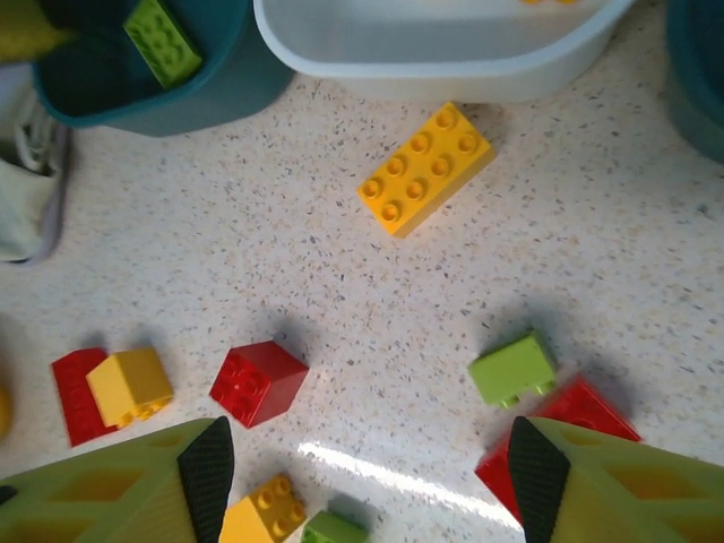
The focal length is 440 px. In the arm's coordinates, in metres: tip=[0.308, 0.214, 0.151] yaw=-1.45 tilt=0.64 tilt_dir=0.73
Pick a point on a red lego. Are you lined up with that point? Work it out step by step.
Red lego: pixel (260, 378)
Going straight down, the gripper lands at: (469, 366)
Gap right in the picture ~ -0.106 m
Gap up in the picture ~ -0.010 m
Picture right, in the arm's axes = (cos(yaw), sin(yaw)) = (cos(-1.45), sin(-1.45)) = (0.121, -0.993)
Picture up, in the arm's axes = (-sin(yaw), cos(yaw)) = (0.993, 0.121)
Move = gap right * picture right + gap up * picture up = -0.106 * (0.121, -0.993) + (-0.010) * (0.993, 0.121) = (-0.023, 0.104) m
New position = tip + move = (0.308, 0.214) + (-0.023, 0.104) = (0.285, 0.318) m
Distance to move = sqrt((-0.023)**2 + 0.104**2) = 0.107 m
Lined up (within 0.02 m)? 0.107 >= 0.02, so no
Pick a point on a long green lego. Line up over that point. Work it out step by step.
Long green lego: pixel (518, 368)
Going straight down, the gripper lands at: (469, 366)
Gap right in the picture ~ 0.020 m
Gap up in the picture ~ 0.001 m
Picture right, in the arm's axes = (cos(yaw), sin(yaw)) = (cos(-1.45), sin(-1.45)) = (0.121, -0.993)
Picture up, in the arm's axes = (-sin(yaw), cos(yaw)) = (0.993, 0.121)
Move = gap right * picture right + gap up * picture up = 0.020 * (0.121, -0.993) + 0.001 * (0.993, 0.121) = (0.003, -0.020) m
New position = tip + move = (0.308, 0.214) + (0.003, -0.020) = (0.311, 0.194) m
Distance to move = sqrt(0.003**2 + (-0.020)**2) = 0.02022 m
Lined up before moving (within 0.02 m)? 0.02022 >= 0.02, so no
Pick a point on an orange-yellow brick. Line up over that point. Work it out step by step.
Orange-yellow brick: pixel (448, 152)
Going straight down, the gripper lands at: (469, 366)
Gap right in the picture ~ -0.009 m
Gap up in the picture ~ 0.099 m
Picture right, in the arm's axes = (cos(yaw), sin(yaw)) = (cos(-1.45), sin(-1.45)) = (0.121, -0.993)
Picture up, in the arm's axes = (-sin(yaw), cos(yaw)) = (0.993, 0.121)
Move = gap right * picture right + gap up * picture up = -0.009 * (0.121, -0.993) + 0.099 * (0.993, 0.121) = (0.097, 0.021) m
New position = tip + move = (0.308, 0.214) + (0.097, 0.021) = (0.405, 0.235) m
Distance to move = sqrt(0.097**2 + 0.021**2) = 0.099 m
Lined up before moving (within 0.02 m)? 0.099 >= 0.02, so no
